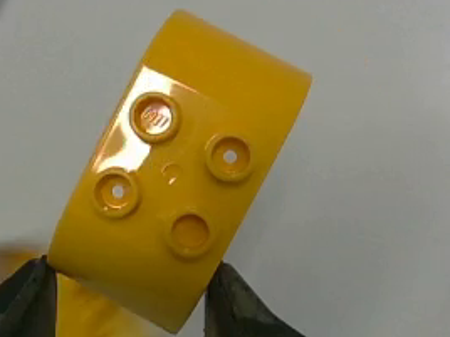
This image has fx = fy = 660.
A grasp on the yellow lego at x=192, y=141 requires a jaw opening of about 30 mm.
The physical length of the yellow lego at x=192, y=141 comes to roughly 56 mm.
